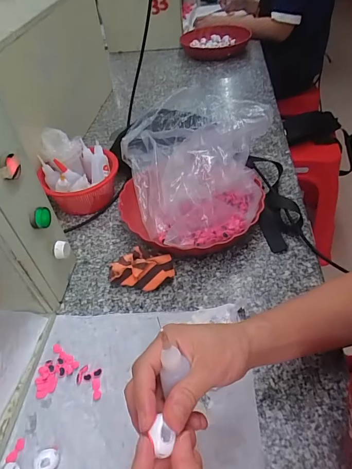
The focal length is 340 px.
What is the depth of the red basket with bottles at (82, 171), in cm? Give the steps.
Opposite edges: (78, 138), (78, 215)
True size: about 14.5 cm
Apparent size = 215 - 138 = 77 px
Distance from the camera = focal length * true size / apparent size = 340 * 14.5 / 77 = 64.0 cm
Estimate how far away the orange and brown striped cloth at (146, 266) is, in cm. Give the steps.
Opposite edges: (111, 263), (174, 277)
True size: about 9.9 cm
Apparent size = sqrt((174 - 111)^2 + (277 - 263)^2) = 65 px
Distance from the camera = focal length * true size / apparent size = 340 * 9.9 / 65 = 51.8 cm
